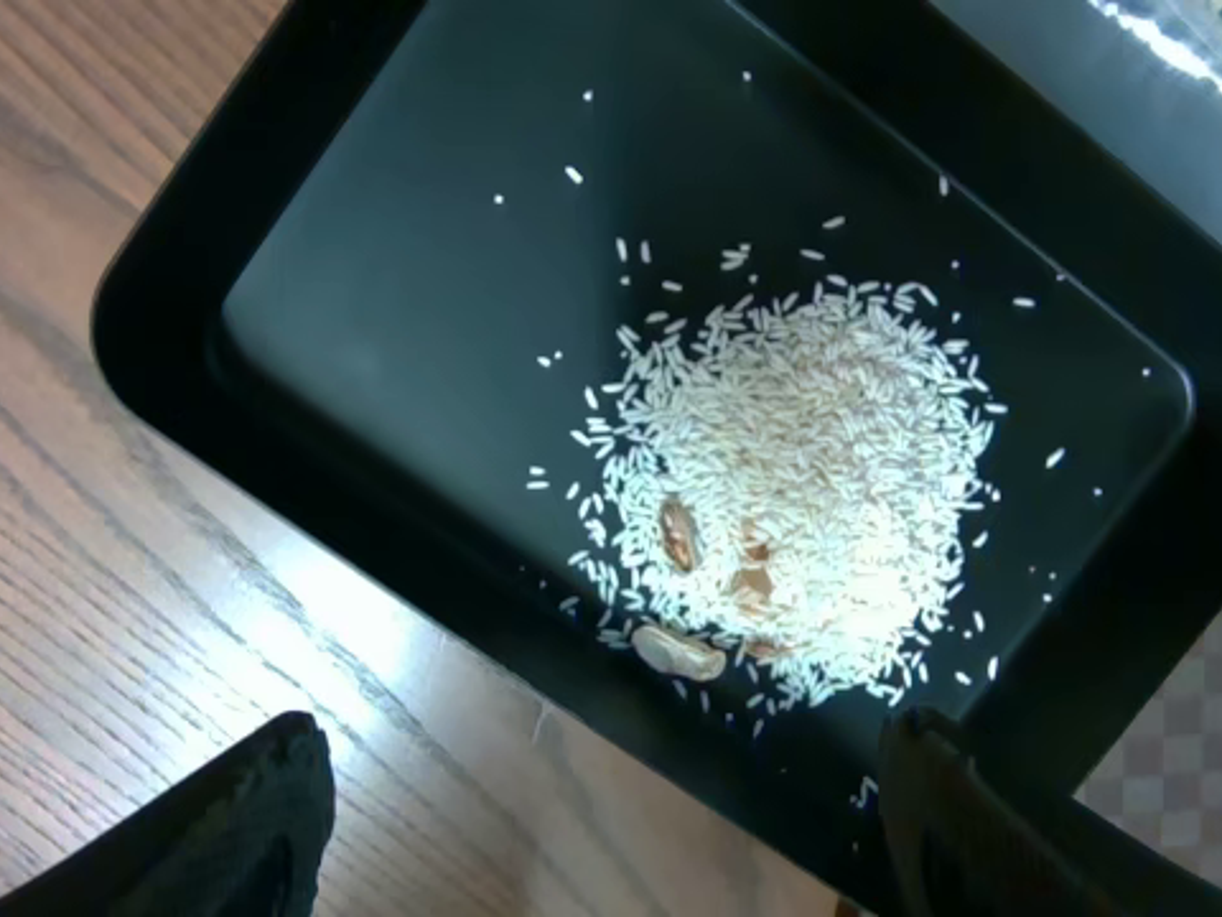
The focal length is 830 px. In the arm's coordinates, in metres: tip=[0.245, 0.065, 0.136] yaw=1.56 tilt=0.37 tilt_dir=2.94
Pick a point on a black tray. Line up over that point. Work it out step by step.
Black tray: pixel (334, 304)
Spot straight below the gripper: (560, 530)
Gap right in the image ≈ -0.062 m
Gap up in the image ≈ 0.063 m
Image right, in the arm's axes = (cos(yaw), sin(yaw)) = (cos(1.56), sin(1.56)) = (0.011, 1.000)
Image up, in the arm's axes = (-sin(yaw), cos(yaw)) = (-1.000, 0.011)
Move = gap right × image right + gap up × image up = -0.062 × (0.011, 1.000) + 0.063 × (-1.000, 0.011) = (-0.064, -0.061) m
Goal = tip + move = (0.245, 0.065) + (-0.064, -0.061) = (0.181, 0.004) m
Distance to move = √((-0.064)² + (-0.061)²) = 0.088 m
Lined up before moving (within 0.02 m)? 0.088 ≥ 0.02, so no
